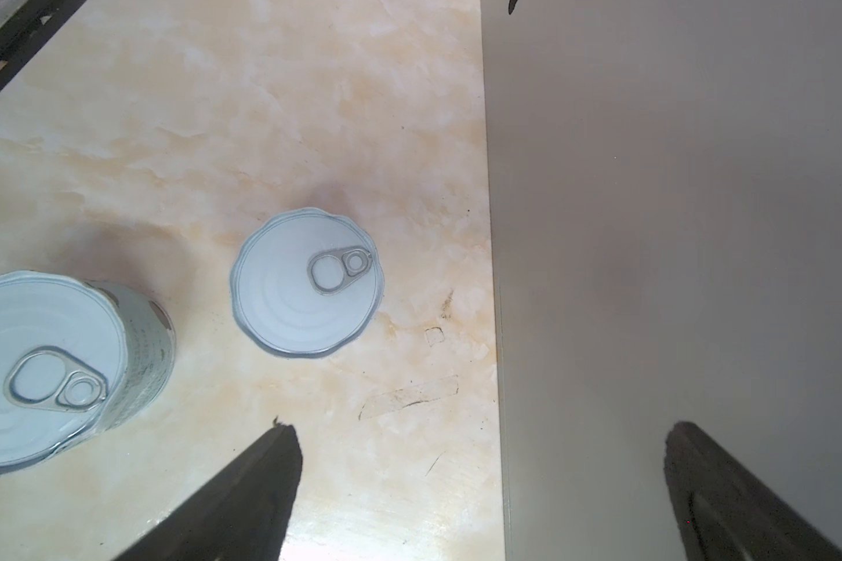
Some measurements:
Question: What's the remaining forward stroke to the small can at (45, 354)?
Answer: 6 centimetres.

Question: how much to nudge the hand left or right for the small can at (45, 354)
Answer: 18 centimetres to the left.

